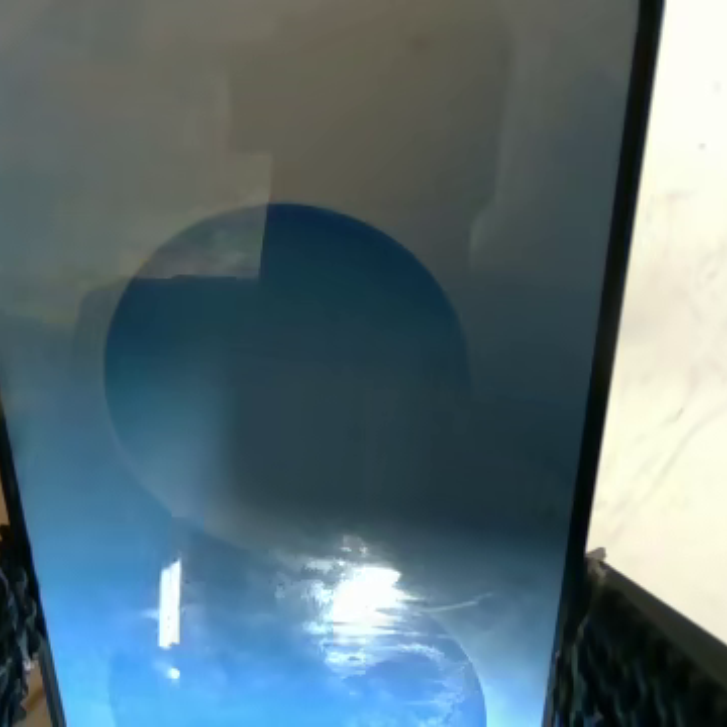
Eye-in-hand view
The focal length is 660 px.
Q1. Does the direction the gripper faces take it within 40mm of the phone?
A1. no

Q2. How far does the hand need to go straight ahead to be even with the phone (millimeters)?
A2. 5mm

